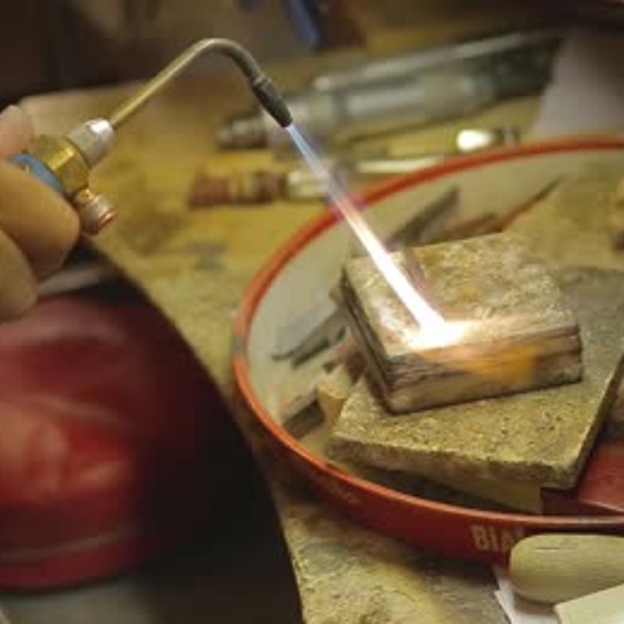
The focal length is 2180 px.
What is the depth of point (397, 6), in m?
1.588
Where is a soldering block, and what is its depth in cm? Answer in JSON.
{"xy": [512, 418], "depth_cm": 103.5}
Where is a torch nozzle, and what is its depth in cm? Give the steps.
Pixel: (195, 54)
Endpoints: (114, 111), (267, 78)
Span in the image = √((267 - 114)² + (111 - 78)²) = 157 px
Real span ≈ 7.6 cm
Distance from the camera = focal length × real span / span in the image = 2180 × 7.6 / 157 = 105.5 cm
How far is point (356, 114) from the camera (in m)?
1.435
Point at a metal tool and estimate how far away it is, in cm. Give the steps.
Pixel: (409, 90)
Endpoints: (217, 138), (555, 49)
Span in the image = √((555 - 217)² + (138 - 49)²) = 350 px
Real span ≈ 23.1 cm
Distance from the camera = focal length × real span / span in the image = 2180 × 23.1 / 350 = 143.9 cm
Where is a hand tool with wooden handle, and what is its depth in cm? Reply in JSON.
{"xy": [586, 565], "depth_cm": 98.7}
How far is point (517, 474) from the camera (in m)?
1.014
